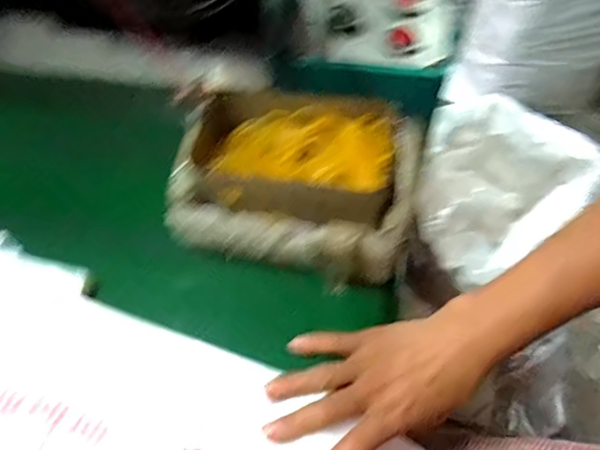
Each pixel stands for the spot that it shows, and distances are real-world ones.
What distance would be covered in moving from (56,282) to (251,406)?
19.3 cm

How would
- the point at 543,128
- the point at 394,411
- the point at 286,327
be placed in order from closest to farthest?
the point at 394,411, the point at 286,327, the point at 543,128

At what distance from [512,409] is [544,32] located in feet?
2.919

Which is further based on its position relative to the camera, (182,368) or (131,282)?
(131,282)

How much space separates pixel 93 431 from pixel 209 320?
20.9cm

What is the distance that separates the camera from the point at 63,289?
0.412 metres

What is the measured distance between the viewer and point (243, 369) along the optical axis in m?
0.384

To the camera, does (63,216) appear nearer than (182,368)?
No

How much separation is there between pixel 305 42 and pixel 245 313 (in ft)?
0.946

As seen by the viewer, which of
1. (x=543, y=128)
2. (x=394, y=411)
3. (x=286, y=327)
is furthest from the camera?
(x=543, y=128)

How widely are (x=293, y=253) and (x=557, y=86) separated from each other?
1.224m

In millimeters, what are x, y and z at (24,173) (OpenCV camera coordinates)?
(-300, -56, 549)

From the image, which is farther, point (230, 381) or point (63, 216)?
point (63, 216)

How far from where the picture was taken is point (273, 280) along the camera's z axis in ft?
1.802

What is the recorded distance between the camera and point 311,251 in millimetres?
408

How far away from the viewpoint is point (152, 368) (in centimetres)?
38.3

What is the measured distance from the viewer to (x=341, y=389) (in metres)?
0.363

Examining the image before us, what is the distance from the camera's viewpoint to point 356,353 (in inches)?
14.78

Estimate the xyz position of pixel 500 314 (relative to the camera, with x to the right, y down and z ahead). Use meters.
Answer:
(0.142, 0.063, 0.356)

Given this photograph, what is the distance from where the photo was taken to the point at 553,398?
3.305 ft

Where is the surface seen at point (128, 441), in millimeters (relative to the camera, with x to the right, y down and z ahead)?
(-120, 152, 354)

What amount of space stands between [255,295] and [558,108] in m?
1.227

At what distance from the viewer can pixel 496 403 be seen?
1.003 meters
